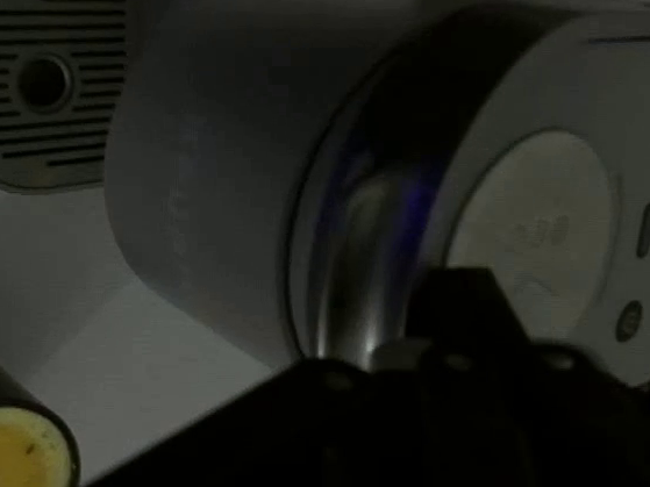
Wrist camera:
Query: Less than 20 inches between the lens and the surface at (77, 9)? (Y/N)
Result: Y
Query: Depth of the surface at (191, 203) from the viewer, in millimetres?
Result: About 231 millimetres from the camera.
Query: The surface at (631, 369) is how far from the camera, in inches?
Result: Close to 10.6 inches.
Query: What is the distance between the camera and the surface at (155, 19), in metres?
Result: Roughly 0.435 metres.
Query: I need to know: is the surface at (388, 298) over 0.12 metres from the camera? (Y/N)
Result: Y
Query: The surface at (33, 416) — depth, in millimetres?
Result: Close to 372 millimetres.
